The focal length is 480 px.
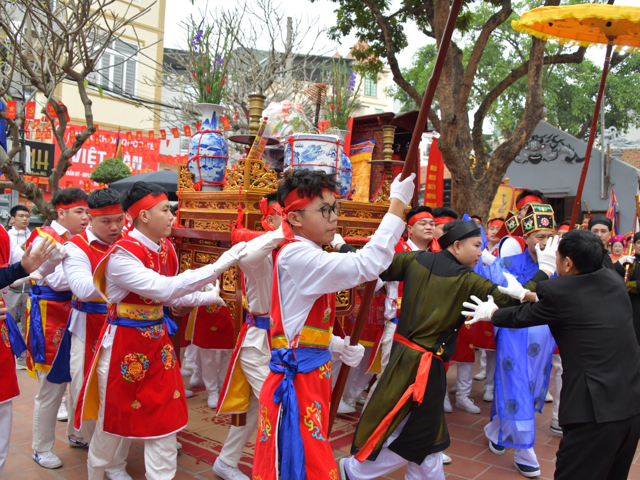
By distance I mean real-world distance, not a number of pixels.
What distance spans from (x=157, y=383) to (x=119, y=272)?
0.70 meters

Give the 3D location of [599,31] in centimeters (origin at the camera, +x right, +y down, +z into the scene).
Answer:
(230, -172, 390)

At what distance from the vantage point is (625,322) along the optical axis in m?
2.53

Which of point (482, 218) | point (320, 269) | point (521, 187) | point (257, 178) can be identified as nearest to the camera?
point (320, 269)

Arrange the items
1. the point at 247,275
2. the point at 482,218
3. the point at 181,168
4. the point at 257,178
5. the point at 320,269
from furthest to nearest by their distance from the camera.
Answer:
the point at 482,218
the point at 181,168
the point at 257,178
the point at 247,275
the point at 320,269

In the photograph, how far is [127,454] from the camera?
128 inches

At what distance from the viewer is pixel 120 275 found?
108 inches

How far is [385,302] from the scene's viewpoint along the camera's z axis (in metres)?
4.36

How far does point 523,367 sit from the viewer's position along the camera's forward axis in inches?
148

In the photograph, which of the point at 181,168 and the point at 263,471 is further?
the point at 181,168

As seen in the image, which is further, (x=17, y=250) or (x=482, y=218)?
(x=482, y=218)

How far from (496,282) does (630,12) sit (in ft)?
7.92

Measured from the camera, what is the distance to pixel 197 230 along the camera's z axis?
162 inches

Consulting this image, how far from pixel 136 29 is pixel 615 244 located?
1637 cm

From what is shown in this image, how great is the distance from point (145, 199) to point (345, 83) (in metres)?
2.95

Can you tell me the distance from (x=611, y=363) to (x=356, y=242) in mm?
2089

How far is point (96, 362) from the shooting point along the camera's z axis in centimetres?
293

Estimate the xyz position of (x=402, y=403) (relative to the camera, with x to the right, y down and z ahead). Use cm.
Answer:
(49, 96, 280)

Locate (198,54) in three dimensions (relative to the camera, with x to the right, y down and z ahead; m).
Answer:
(-1.29, -1.97, 5.11)

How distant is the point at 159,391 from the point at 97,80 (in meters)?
17.1

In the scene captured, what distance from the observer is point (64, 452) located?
3742 mm

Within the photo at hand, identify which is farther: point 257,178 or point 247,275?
point 257,178

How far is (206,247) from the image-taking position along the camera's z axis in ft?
14.0
